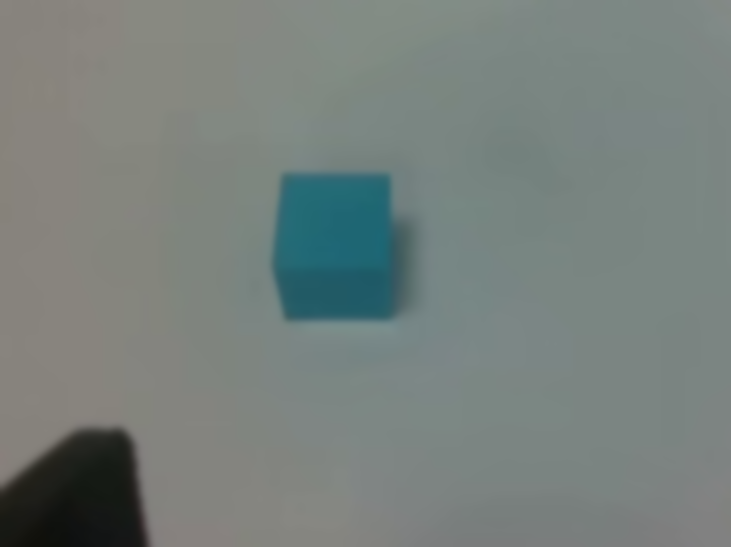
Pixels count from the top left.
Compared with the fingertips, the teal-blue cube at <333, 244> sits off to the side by 4.8 centimetres to the left.
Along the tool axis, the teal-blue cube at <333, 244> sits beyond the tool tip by 20.3 centimetres.
